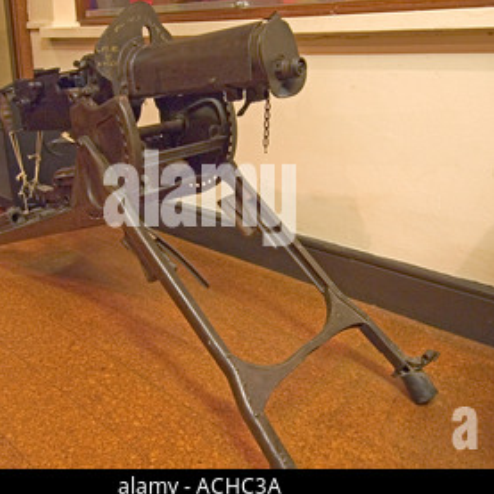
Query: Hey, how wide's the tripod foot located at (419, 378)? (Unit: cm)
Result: Around 6.3 cm across.
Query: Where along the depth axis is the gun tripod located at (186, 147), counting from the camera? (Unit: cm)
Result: The depth is 131.7 cm.
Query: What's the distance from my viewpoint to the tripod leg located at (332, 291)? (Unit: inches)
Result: 51.3 in from the camera.
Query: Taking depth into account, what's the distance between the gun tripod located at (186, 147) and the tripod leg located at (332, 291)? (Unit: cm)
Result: Best guess: 40.2 cm.
